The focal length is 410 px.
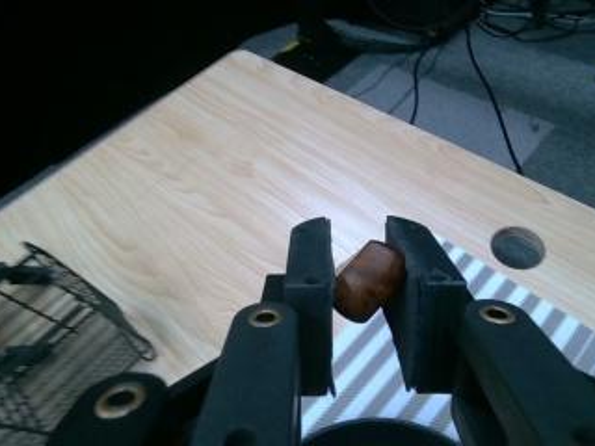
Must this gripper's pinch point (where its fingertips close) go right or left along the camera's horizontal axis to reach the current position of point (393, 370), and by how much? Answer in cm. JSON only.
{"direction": "right", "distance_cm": 6.6}

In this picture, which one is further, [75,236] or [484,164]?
[75,236]

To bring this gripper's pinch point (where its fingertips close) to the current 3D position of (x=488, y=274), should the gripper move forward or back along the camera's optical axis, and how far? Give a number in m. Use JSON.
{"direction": "forward", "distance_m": 0.260}

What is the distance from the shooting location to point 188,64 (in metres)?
1.517

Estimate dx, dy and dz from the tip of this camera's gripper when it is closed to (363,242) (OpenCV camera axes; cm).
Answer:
(5.4, 1.4, 31.0)

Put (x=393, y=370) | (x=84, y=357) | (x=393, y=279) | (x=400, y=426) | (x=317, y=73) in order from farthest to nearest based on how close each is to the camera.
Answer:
(x=317, y=73) → (x=84, y=357) → (x=393, y=370) → (x=400, y=426) → (x=393, y=279)

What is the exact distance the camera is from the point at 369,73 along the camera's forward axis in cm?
163.7

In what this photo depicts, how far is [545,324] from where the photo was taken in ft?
1.096

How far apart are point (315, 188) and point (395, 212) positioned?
10.0 centimetres

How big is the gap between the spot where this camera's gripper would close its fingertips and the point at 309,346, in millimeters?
41

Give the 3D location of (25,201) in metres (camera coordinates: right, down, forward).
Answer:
(-0.372, -0.030, 0.576)

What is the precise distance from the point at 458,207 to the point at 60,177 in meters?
0.535

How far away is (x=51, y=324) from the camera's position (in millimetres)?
455

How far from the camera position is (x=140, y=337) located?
0.383 m

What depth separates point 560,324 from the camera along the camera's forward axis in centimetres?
33.1

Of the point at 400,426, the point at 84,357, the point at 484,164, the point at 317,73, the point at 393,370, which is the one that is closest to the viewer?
the point at 400,426

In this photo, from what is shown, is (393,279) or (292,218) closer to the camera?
(393,279)

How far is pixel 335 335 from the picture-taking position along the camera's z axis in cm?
37.0

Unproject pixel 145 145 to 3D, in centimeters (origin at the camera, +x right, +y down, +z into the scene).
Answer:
(-21.5, -11.1, 59.1)

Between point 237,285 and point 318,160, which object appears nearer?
point 237,285

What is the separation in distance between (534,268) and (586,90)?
4.464 ft

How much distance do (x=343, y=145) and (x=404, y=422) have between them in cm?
32.9

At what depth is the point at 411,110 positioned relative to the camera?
1465mm

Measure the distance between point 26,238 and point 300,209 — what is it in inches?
13.93

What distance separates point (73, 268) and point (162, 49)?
1.166m

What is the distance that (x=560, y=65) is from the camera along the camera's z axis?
1440 mm

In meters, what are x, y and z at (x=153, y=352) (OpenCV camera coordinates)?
(-0.138, 0.125, 0.399)
